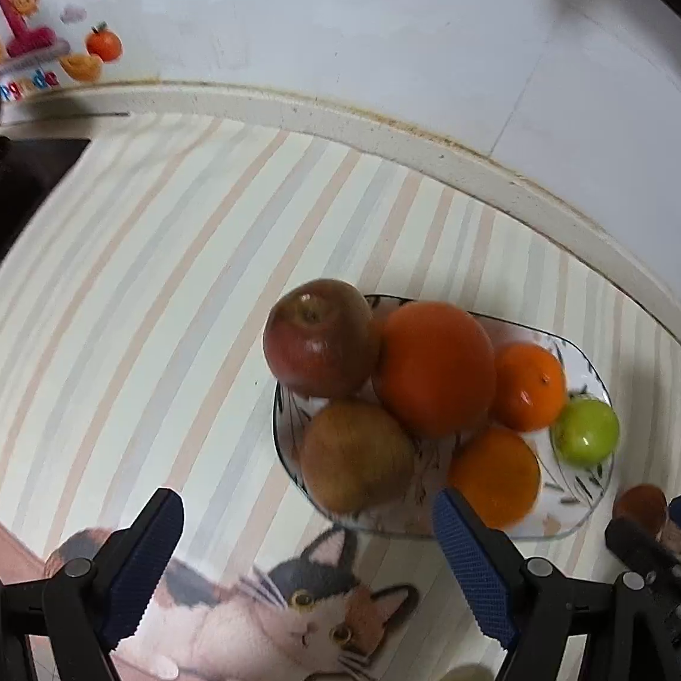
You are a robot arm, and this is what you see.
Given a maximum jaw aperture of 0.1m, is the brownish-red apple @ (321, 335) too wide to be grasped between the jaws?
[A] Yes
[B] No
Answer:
[B]
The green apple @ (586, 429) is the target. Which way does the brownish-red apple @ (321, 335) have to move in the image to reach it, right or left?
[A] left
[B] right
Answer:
[B]
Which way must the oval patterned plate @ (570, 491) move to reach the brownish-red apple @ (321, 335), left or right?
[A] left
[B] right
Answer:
[A]
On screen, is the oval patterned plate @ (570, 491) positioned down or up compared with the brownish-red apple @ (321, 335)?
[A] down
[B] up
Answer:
[A]
